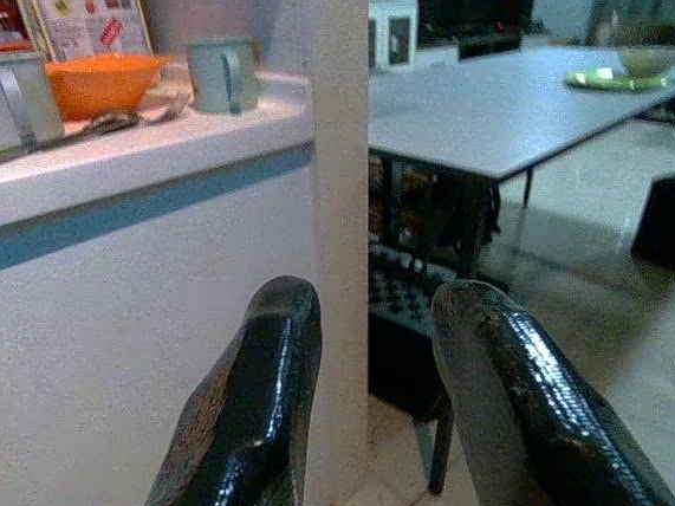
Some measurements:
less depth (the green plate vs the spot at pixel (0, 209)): spot at pixel (0, 209)
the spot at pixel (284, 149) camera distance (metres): 0.540
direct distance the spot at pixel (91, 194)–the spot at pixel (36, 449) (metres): 0.264
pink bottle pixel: pink bottle not visible
